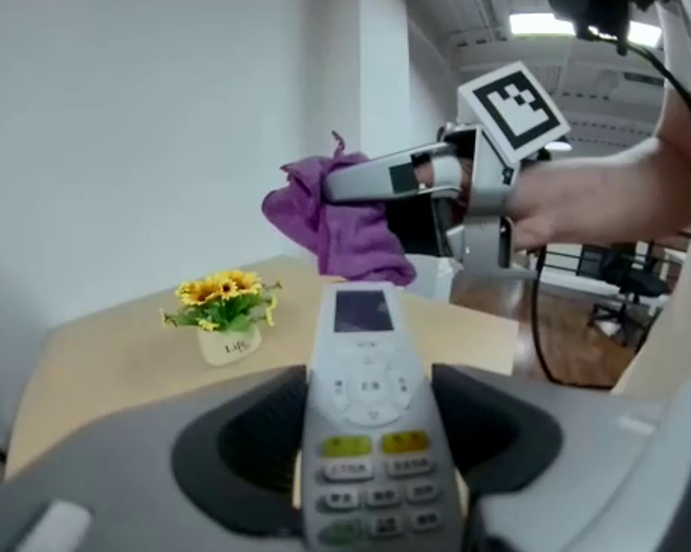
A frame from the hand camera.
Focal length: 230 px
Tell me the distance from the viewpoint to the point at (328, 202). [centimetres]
Its depth is about 17.0 centimetres.

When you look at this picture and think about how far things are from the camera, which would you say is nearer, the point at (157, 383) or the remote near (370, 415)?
That would be the remote near (370, 415).

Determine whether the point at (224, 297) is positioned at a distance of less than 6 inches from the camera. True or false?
false

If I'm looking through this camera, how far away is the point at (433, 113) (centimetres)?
I'd estimate 188.3 centimetres.

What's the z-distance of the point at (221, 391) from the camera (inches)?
Somewhere near 3.2 inches.

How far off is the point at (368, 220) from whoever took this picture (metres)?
Depth: 0.168 metres.

